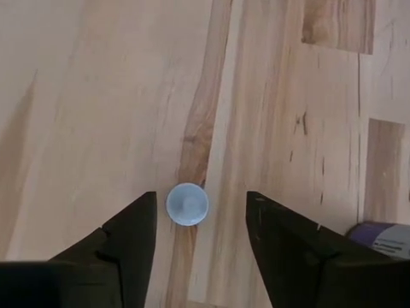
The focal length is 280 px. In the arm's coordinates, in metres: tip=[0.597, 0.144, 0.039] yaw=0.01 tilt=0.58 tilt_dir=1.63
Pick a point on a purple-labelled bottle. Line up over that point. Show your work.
Purple-labelled bottle: at (404, 238)
Spot straight below the gripper: (206, 203)
Offset right in the image ≈ 0.084 m
Offset up in the image ≈ -0.014 m
Image right, in the arm's axes = (cos(yaw), sin(yaw)) = (cos(0.01), sin(0.01)) = (1.000, 0.010)
Image up, in the arm's axes = (-sin(yaw), cos(yaw)) = (-0.010, 1.000)
Move = offset right · image right + offset up · image up = 0.084 · (1.000, 0.010) + (-0.014) · (-0.010, 1.000) = (0.084, -0.013) m
Target = tip + move = (0.597, 0.144) + (0.084, -0.013) = (0.681, 0.131) m
Distance to move = √(0.084² + (-0.013)²) = 0.085 m
Lined up before moving (within 0.02 m)? 0.085 ≥ 0.02, so no
